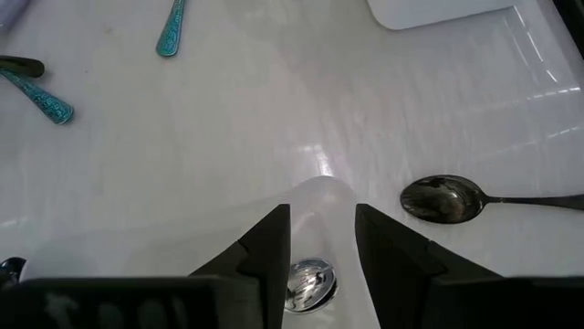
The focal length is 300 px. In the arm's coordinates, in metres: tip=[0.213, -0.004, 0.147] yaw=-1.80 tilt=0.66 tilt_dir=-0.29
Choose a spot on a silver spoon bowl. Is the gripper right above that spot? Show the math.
Silver spoon bowl: at (310, 278)
Going straight down, the gripper lands at: (300, 241)
Offset right in the image ≈ 0.005 m
Offset up in the image ≈ -0.027 m
Image right, in the arm's axes = (cos(yaw), sin(yaw)) = (cos(-1.80), sin(-1.80)) = (-0.227, -0.974)
Image up, in the arm's axes = (-sin(yaw), cos(yaw)) = (0.974, -0.227)
Move = offset right × image right + offset up × image up = 0.005 × (-0.227, -0.974) + (-0.027) × (0.974, -0.227) = (-0.027, 0.001) m
Target = tip + move = (0.213, -0.004) + (-0.027, 0.001) = (0.186, -0.003) m
Length of the move = √((-0.027)² + 0.001²) = 0.027 m
Lined up (within 0.02 m)? 0.027 ≥ 0.02, so no
